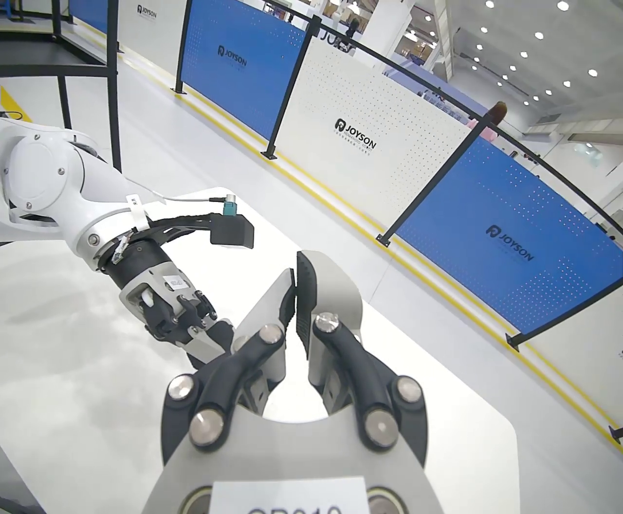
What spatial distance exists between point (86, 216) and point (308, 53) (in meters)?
1.924

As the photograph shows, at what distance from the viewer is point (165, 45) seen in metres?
2.022

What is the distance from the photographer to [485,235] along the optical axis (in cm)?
158.8

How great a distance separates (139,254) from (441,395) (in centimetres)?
60.4

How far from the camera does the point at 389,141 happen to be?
158.2 centimetres

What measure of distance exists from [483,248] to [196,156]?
214.6 cm

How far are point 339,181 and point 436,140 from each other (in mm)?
712

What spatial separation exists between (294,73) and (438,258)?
5.728 feet

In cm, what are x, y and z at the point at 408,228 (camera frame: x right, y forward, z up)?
(76.2, 178.7, 20.5)

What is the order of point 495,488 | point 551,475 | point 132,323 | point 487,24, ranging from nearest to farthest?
1. point 132,323
2. point 495,488
3. point 551,475
4. point 487,24

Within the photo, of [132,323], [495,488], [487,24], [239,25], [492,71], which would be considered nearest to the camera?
[132,323]

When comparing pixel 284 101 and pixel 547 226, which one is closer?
pixel 547 226

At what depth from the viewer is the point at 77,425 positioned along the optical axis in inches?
9.68

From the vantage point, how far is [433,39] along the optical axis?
5484 mm

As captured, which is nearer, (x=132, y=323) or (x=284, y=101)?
(x=132, y=323)

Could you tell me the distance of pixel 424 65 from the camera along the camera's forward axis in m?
5.765

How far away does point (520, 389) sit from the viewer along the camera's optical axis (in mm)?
1703

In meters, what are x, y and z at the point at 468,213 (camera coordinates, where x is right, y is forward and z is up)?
(1.091, 1.567, 0.285)

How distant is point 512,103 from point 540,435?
7947mm

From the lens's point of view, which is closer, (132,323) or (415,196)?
(132,323)

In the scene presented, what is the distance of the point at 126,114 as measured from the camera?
1.663 metres

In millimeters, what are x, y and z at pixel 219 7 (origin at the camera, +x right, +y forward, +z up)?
(-684, 1682, 1945)

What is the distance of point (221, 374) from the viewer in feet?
0.220
